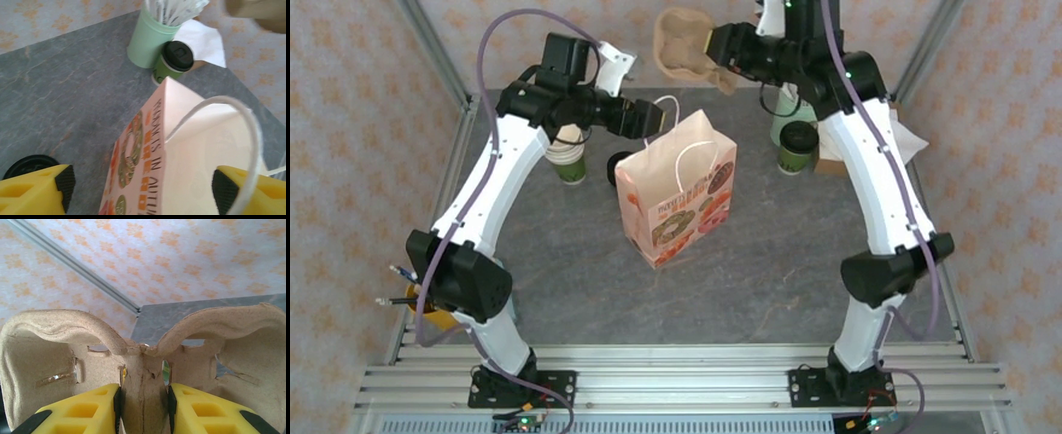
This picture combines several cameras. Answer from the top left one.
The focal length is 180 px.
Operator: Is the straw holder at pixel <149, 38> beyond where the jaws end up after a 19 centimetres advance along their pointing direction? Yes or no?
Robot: yes
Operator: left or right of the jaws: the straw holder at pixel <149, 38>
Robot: right
